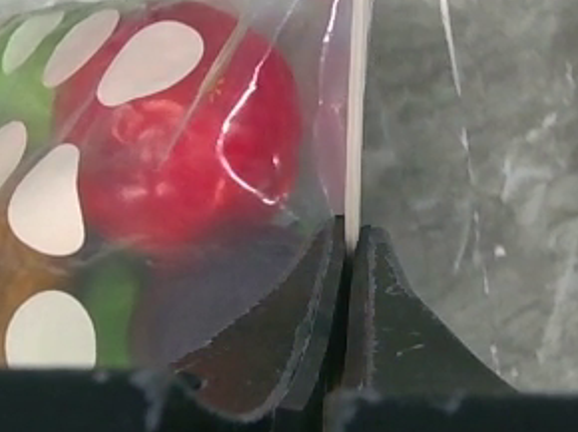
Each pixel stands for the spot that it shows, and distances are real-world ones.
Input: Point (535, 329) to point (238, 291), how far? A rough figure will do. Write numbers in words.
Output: twenty-two centimetres
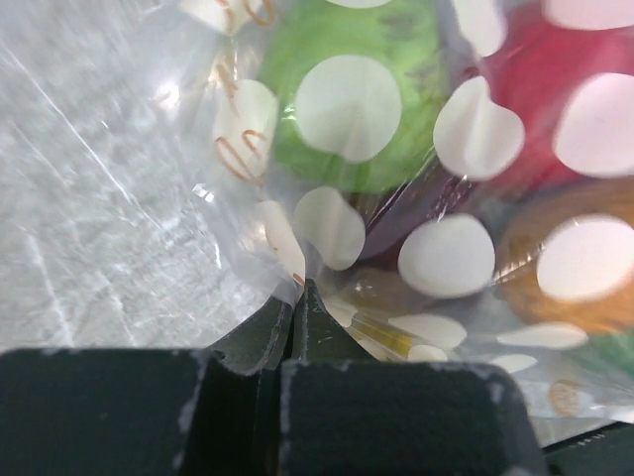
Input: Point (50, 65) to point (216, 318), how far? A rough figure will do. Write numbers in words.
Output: fifteen centimetres
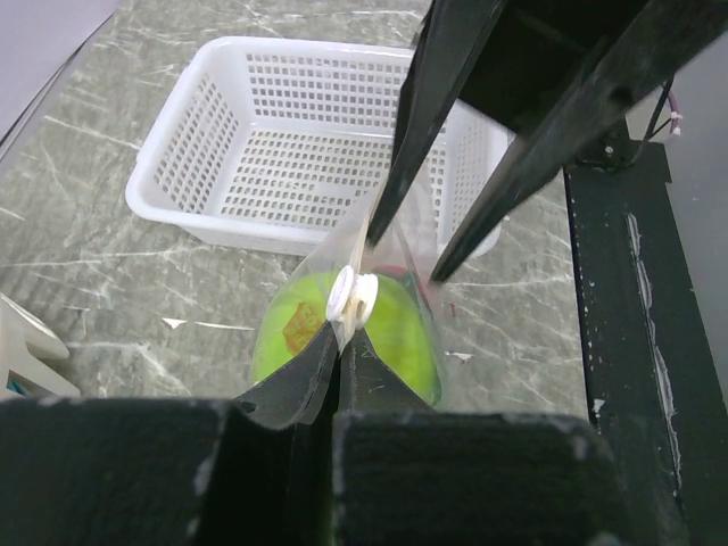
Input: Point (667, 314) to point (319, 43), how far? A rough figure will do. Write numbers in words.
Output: forty-eight centimetres
